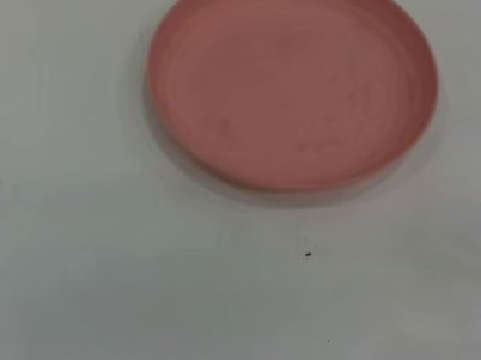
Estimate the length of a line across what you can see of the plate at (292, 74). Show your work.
True size ≈ 19.6 cm
Opposite edges: (146, 78), (438, 78)
Apparent size = 438 − 146 = 292 px
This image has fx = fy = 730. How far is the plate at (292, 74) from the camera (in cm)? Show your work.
Depth = focal length × true size ÷ apparent size = 730 × 19.6 ÷ 292 = 49.0 cm
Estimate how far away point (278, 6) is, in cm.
51.8
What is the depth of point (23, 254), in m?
0.466
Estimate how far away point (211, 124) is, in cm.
48.5
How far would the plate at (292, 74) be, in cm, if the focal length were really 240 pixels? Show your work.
Depth = focal length × true size ÷ apparent size = 240 × 19.6 ÷ 292 = 16.1 cm
